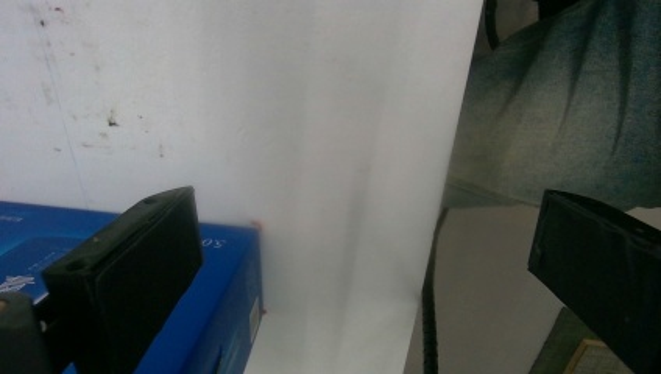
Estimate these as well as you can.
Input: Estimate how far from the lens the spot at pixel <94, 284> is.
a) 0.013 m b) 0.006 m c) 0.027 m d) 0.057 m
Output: d) 0.057 m
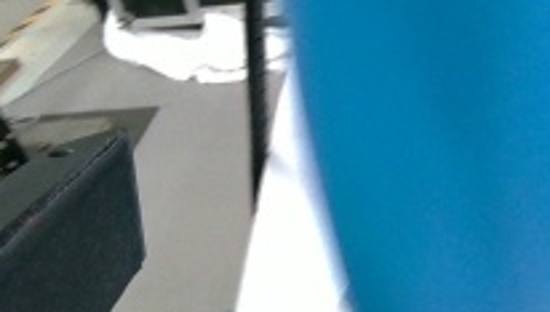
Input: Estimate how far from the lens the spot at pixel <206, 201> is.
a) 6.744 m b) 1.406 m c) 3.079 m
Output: b) 1.406 m
